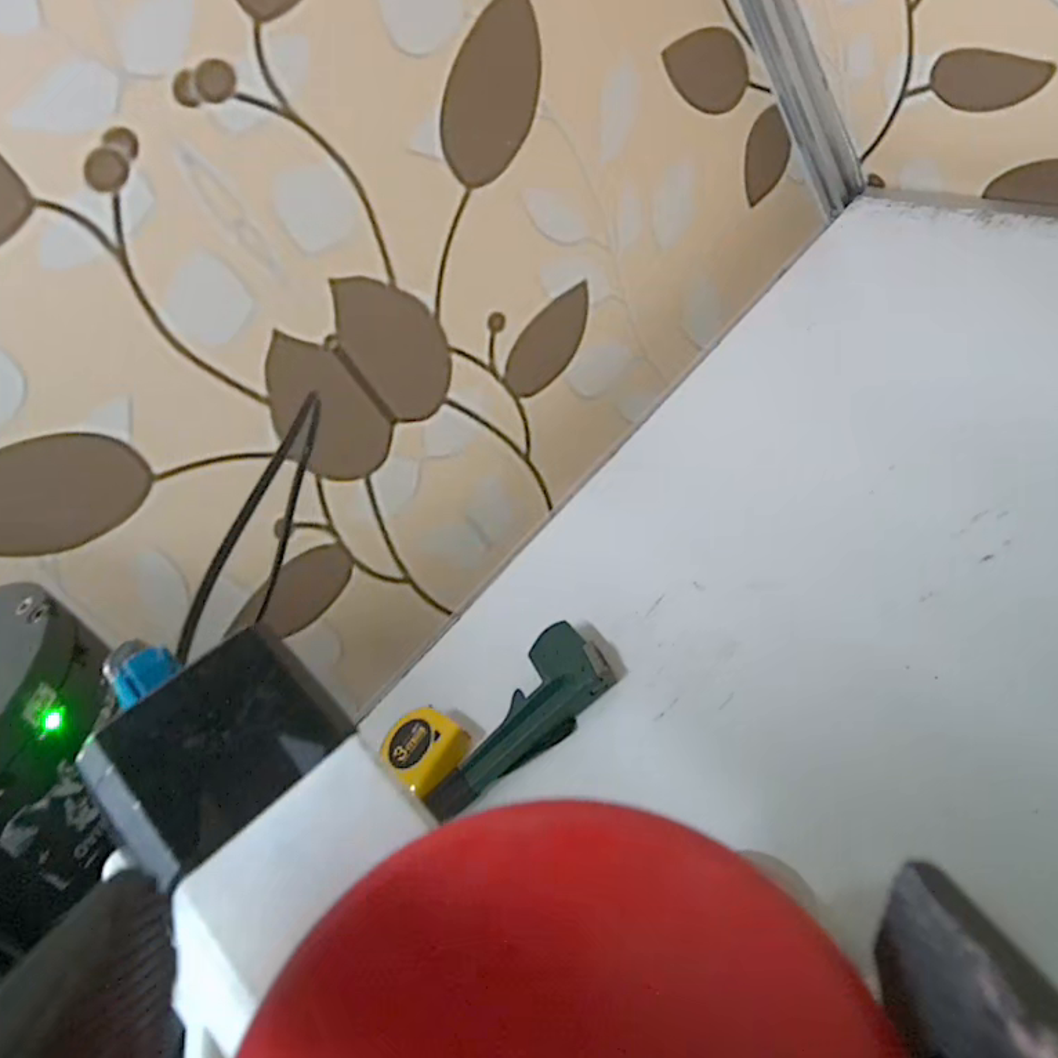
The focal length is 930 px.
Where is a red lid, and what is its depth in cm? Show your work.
Position in the image: (565, 1033)
Edges: (254, 1020), (886, 1020)
Apparent size = 886 − 254 = 632 px
Actual size ≈ 5.3 cm
Distance = focal length × actual size ÷ apparent size = 930 × 5.3 ÷ 632 = 7.8 cm
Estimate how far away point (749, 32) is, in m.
0.831
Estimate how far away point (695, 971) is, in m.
0.079
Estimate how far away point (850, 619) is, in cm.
56.2
